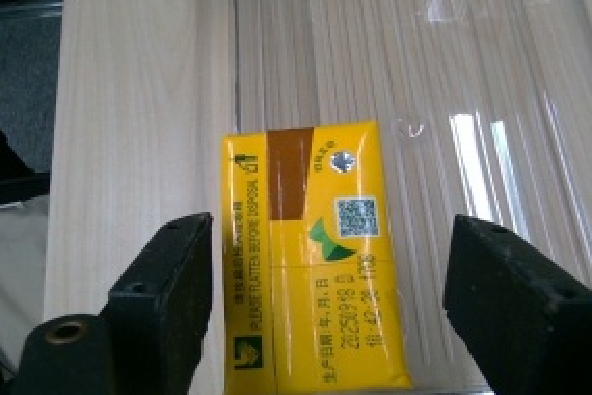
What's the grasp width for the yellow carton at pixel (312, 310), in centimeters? 3.7 centimeters.
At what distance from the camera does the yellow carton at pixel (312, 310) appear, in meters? 0.098 meters.
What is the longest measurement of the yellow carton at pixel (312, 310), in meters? 0.061 meters.
